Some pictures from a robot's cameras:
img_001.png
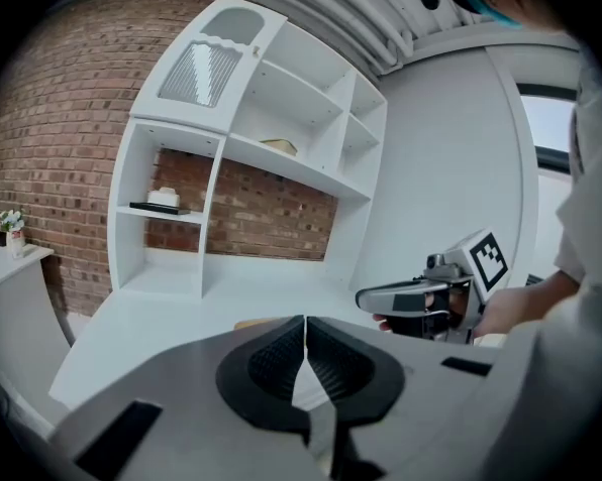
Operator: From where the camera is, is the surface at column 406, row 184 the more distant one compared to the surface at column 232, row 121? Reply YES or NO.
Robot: YES
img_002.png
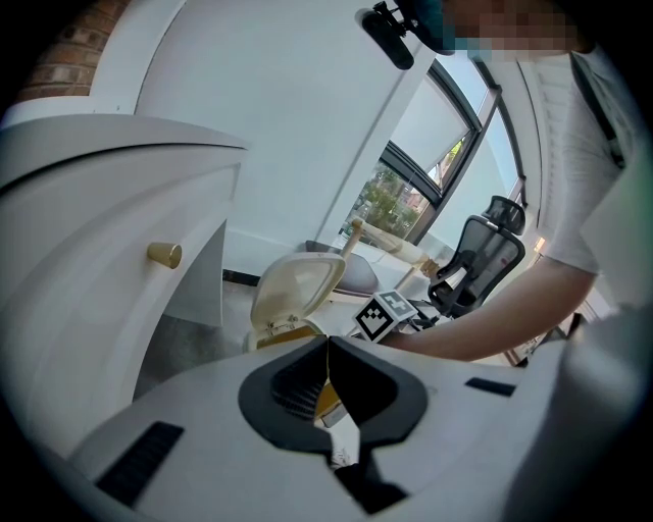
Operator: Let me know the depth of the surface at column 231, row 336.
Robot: 61.1 centimeters
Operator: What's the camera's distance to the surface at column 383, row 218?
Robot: 127.1 centimeters
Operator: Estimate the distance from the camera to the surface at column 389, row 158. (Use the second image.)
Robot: 87.4 centimeters
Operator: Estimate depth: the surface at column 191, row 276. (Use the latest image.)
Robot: 41.5 centimeters
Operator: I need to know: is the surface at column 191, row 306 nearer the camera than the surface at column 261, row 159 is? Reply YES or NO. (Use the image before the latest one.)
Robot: YES
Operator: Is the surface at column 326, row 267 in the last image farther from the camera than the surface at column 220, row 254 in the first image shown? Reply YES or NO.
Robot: NO
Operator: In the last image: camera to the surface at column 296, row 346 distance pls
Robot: 8.9 centimeters
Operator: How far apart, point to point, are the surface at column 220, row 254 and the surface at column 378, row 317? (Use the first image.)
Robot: 66.7 centimeters
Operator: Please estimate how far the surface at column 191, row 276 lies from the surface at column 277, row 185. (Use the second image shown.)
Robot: 49.8 centimeters
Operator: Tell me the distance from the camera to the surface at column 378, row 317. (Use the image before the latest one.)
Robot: 18.7 centimeters
